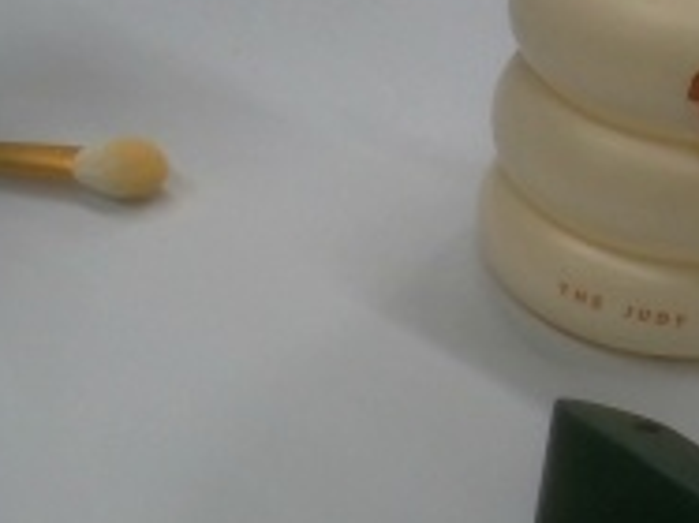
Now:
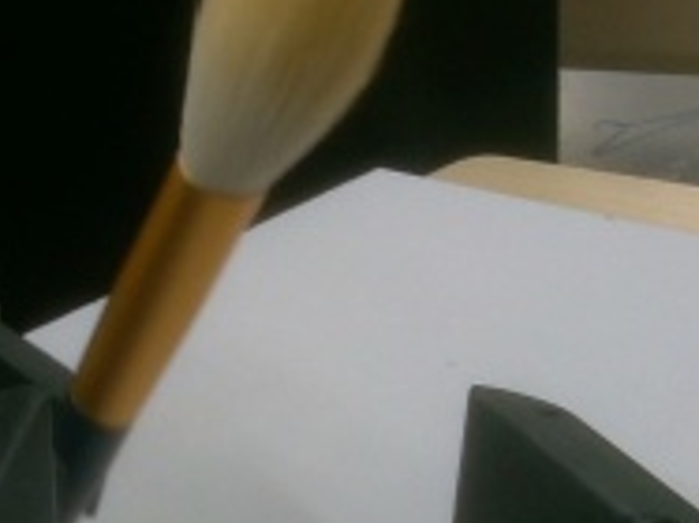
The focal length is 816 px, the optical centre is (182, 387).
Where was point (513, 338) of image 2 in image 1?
[294, 29]
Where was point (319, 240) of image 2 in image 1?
out of view
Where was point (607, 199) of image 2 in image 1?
out of view
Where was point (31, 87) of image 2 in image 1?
out of view
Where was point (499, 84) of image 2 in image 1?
out of view
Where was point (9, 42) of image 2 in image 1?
out of view
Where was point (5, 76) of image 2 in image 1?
out of view
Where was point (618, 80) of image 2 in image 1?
out of view
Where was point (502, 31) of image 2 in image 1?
out of view
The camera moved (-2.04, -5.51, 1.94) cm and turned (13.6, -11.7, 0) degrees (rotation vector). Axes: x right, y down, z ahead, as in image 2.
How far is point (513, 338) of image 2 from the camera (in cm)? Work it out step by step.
Match in image 1: (294, 29)
Lens distortion: small
Without the rotation = (294, 29) rotated by (-13.6, 11.7, 0) degrees = (457, 231)
Parallax in y = 231 − 338 = -107 px
Pixels from centre = 231 − 387 = -156 px
Depth = (focal length × move down − pixels from centre × move ahead) / parallax = (816 × (-5.51) − (-156) × 1.94) / (-107) = (-4496.16 − (-302.64)) / (-107) = -4193.52 / (-107) = 39.2 cm
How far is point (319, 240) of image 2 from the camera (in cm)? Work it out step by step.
Match in image 1: out of view, so can't triangulate
Depth ≈ 52.8 cm
